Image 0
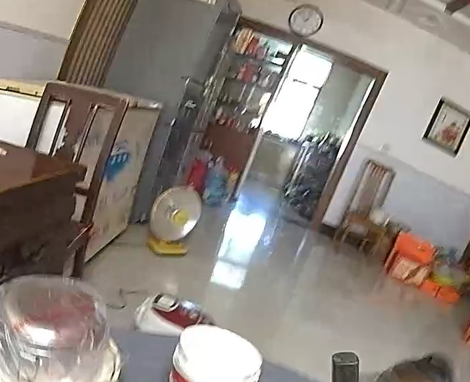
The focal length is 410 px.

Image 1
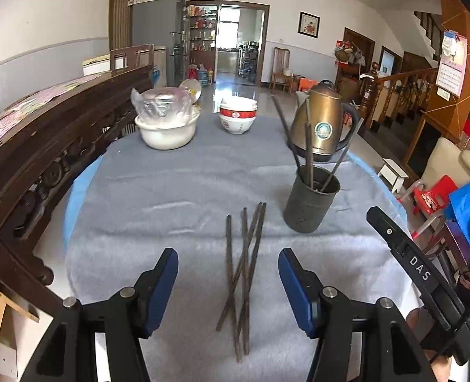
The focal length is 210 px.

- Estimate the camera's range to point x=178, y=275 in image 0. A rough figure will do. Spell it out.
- Two hundred thirty-eight centimetres.
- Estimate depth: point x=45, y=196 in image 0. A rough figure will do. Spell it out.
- Seventy-two centimetres.
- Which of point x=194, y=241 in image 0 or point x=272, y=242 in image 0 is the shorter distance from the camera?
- Point x=194, y=241 in image 0.
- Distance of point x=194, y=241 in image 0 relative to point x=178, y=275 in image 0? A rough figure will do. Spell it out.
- Sixty-six centimetres.
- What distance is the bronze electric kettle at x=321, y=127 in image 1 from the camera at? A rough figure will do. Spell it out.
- Fifty-one centimetres.
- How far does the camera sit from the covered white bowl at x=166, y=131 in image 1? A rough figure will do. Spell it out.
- Forty-nine centimetres.
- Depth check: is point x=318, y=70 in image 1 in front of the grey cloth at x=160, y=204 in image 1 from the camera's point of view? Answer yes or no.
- No.
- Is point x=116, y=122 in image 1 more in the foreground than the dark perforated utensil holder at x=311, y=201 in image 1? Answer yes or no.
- No.
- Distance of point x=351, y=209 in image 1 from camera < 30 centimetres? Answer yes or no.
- No.
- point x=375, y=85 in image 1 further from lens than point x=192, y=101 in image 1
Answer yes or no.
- Yes.
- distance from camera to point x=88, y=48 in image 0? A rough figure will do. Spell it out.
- Two hundred forty-eight centimetres.
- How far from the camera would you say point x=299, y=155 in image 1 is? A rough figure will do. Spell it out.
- Fifty-nine centimetres.
